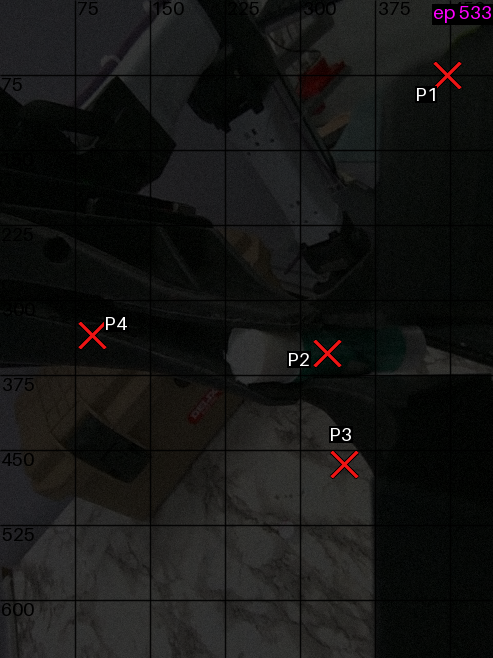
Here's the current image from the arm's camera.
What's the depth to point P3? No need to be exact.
That's 49 cm.
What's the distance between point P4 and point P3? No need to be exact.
It's about 43 cm.
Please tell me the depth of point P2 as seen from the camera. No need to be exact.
Estimated at 12 cm.
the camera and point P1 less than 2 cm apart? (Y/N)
N
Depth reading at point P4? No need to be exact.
Estimated at 13 cm.
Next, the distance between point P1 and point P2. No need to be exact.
I get 9 cm.
